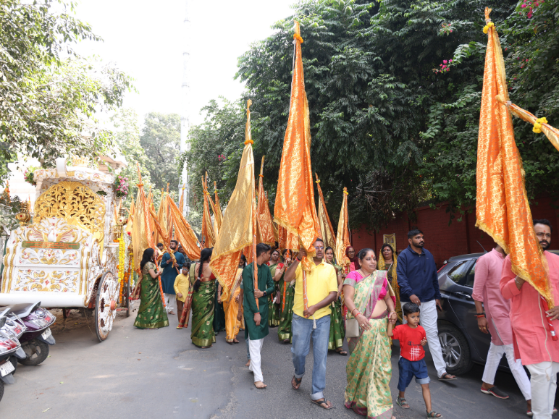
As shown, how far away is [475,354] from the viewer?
14.6ft

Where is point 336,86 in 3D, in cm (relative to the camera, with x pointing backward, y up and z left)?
(-842, 280, -130)

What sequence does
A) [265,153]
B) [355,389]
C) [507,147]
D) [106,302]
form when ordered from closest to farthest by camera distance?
[507,147] < [355,389] < [106,302] < [265,153]

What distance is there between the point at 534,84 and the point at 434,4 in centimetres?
283

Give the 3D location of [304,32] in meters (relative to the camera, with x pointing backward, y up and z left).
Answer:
(-8.70, 4.15, -0.59)

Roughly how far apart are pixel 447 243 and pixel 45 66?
36.7 feet

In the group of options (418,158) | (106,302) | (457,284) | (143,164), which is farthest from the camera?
(143,164)

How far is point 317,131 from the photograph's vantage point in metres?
9.41

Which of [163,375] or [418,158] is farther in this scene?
[418,158]

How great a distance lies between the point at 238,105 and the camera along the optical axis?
613 inches

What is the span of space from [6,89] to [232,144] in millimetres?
7207

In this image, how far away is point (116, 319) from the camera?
8725 millimetres

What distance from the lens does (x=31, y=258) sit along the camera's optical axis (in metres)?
5.88

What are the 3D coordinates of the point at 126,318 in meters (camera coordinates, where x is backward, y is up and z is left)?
(-8.87, -2.59, 3.63)

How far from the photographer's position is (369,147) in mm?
8220

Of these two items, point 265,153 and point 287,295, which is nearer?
point 287,295

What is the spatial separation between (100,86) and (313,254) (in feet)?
29.1

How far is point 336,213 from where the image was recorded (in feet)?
41.0

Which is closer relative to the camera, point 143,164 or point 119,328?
point 119,328

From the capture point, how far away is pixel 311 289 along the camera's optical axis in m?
4.01

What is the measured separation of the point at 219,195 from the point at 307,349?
39.5ft

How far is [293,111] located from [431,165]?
358 cm

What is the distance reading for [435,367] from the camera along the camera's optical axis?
472 centimetres
